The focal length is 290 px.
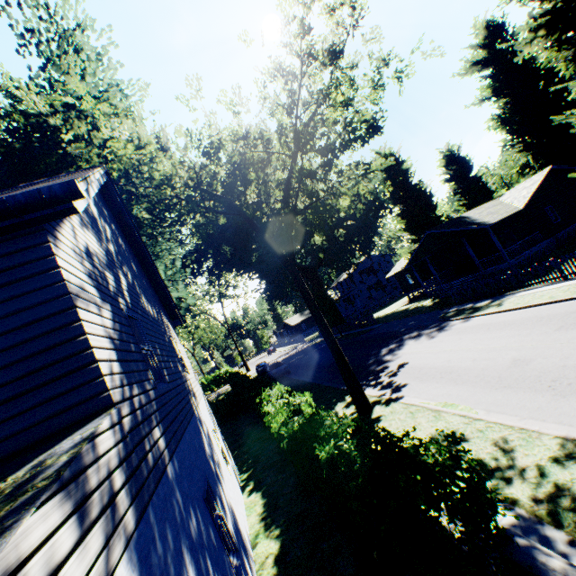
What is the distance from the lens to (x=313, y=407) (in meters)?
8.48

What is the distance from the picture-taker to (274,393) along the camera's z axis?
12.7 meters

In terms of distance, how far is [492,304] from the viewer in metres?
17.3

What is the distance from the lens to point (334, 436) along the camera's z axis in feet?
20.2

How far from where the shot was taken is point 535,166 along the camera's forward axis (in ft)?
100

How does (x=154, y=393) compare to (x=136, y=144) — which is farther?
(x=136, y=144)

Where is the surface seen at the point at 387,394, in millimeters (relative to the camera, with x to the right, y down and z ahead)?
(4241, 4548, 12281)

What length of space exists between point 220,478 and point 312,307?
6.57 m

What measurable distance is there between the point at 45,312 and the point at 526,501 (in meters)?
7.51

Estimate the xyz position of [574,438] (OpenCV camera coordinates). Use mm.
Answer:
(5447, 2865, 5473)

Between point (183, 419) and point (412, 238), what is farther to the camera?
point (412, 238)

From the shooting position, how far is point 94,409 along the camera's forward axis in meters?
3.02

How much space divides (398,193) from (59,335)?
42.7m

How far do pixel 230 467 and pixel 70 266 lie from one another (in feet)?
30.2

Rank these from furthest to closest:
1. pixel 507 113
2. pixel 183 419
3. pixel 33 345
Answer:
pixel 507 113 > pixel 183 419 > pixel 33 345

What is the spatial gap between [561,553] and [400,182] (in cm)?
4010

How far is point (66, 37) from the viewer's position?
15945 millimetres

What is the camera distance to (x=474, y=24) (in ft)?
107

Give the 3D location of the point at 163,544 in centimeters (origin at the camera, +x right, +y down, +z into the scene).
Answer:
(-117, 241, 270)

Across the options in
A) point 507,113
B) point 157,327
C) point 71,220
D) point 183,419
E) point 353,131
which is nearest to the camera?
point 71,220

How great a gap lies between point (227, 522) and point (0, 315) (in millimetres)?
5466

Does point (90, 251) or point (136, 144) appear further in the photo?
point (136, 144)

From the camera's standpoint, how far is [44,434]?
2873 millimetres
